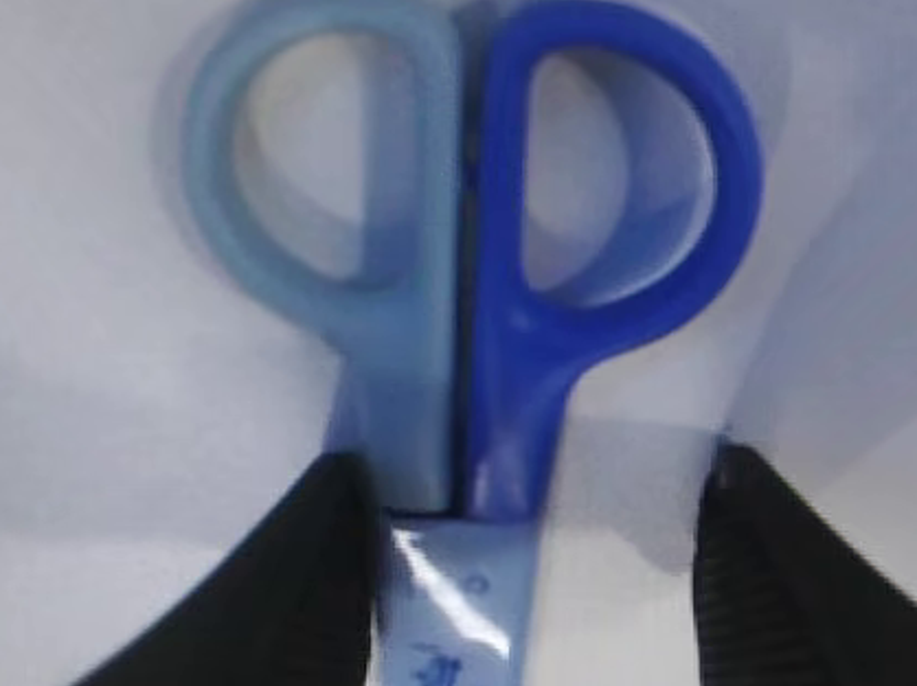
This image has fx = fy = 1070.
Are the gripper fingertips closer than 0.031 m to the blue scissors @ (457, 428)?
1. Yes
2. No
1
